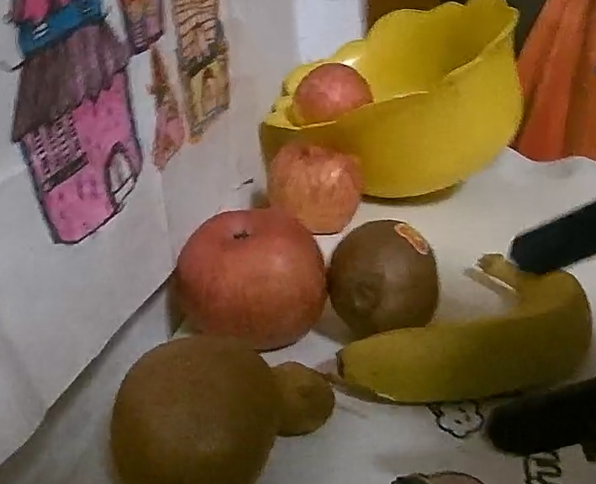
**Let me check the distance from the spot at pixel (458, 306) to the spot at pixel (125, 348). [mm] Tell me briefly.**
Approximately 178 millimetres.

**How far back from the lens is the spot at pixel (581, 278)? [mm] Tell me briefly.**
Depth: 364 millimetres.

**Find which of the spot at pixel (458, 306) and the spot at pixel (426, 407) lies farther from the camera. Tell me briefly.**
The spot at pixel (458, 306) is the more distant one.

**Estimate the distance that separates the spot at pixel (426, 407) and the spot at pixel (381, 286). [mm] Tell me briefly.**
I get 55 millimetres.

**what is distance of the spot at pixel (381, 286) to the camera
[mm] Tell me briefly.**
It's roughly 267 millimetres from the lens.

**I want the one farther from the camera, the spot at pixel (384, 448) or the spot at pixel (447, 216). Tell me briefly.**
The spot at pixel (447, 216), it's more distant.

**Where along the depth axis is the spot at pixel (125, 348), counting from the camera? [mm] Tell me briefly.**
244 millimetres.

